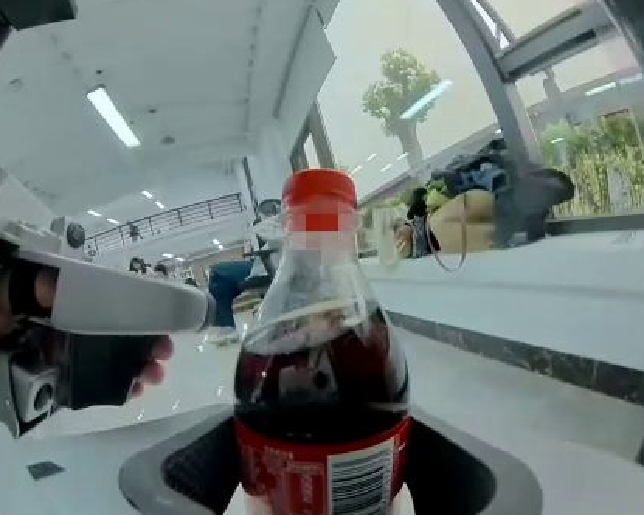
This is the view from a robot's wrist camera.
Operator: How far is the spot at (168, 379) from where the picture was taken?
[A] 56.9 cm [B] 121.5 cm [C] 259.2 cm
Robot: [B] 121.5 cm
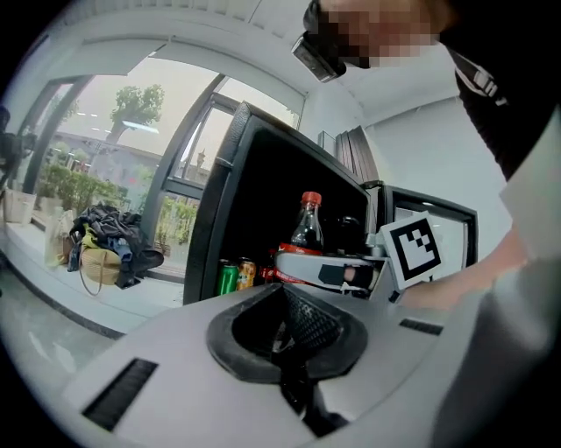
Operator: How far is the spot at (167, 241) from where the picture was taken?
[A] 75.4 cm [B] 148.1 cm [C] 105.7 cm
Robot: [A] 75.4 cm
